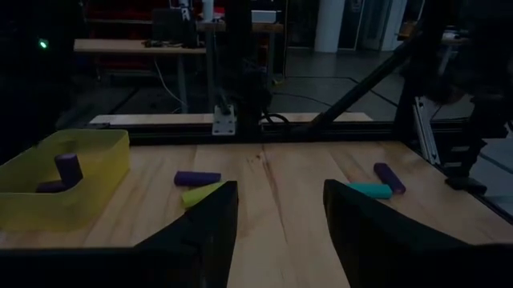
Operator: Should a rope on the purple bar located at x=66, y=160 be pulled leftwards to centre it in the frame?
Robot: no
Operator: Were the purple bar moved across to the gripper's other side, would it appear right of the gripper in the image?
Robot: yes
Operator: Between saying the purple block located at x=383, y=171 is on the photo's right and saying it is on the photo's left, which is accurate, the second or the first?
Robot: the first
